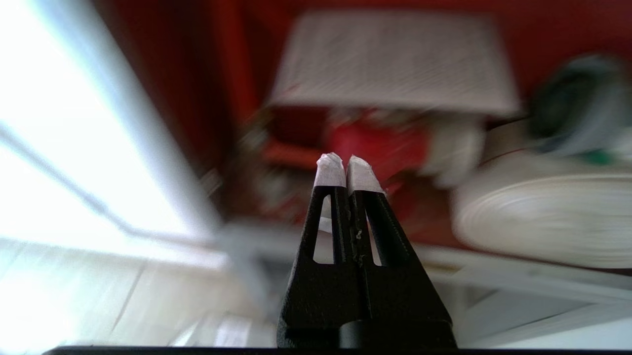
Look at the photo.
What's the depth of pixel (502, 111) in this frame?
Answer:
Approximately 0.256 m.
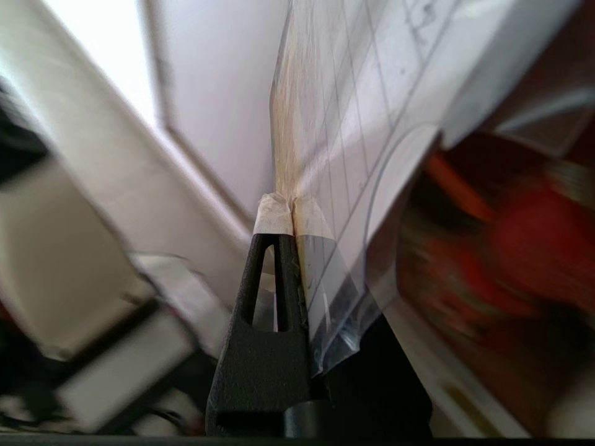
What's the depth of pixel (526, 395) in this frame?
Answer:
Approximately 0.462 m.
